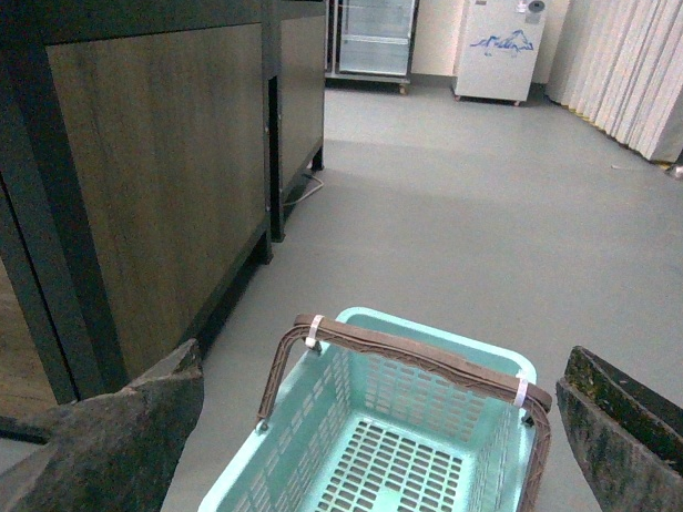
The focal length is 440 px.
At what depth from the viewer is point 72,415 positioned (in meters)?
0.069

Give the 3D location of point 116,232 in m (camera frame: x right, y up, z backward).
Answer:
(-0.258, 0.027, -0.509)

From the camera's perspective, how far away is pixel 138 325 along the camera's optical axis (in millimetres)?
575

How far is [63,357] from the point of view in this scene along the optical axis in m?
0.502

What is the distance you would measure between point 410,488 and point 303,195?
1.086 metres

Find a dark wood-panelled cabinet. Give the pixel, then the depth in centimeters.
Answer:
(157, 191), 58.6 centimeters

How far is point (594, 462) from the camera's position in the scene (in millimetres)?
88

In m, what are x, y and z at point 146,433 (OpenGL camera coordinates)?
(-0.033, -0.030, -0.074)

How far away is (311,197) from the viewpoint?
1528 mm

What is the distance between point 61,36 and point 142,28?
13.8 cm

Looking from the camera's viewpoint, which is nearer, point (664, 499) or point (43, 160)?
point (664, 499)

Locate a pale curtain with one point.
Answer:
(633, 69)

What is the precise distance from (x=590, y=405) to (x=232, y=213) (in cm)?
84.2

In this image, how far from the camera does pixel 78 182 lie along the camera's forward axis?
0.433 m

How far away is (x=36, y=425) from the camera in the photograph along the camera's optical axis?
6.8cm

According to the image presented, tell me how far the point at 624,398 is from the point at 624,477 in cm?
1.5

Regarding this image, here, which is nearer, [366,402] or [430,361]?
[430,361]

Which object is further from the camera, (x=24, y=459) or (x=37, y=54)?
(x=37, y=54)

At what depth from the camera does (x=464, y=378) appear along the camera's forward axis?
0.412m
